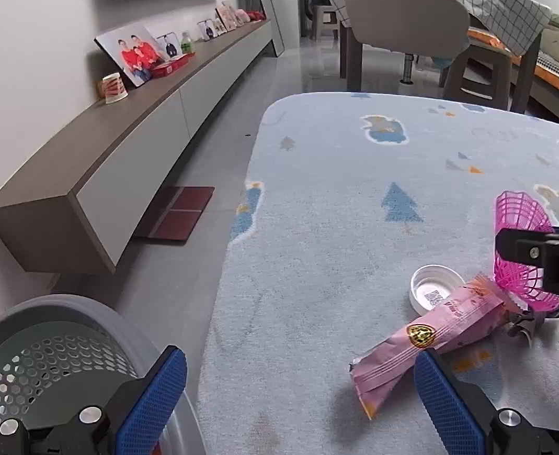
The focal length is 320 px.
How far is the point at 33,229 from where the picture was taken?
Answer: 51.1 cm
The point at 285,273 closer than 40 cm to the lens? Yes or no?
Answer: Yes
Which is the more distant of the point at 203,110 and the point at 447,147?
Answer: The point at 203,110
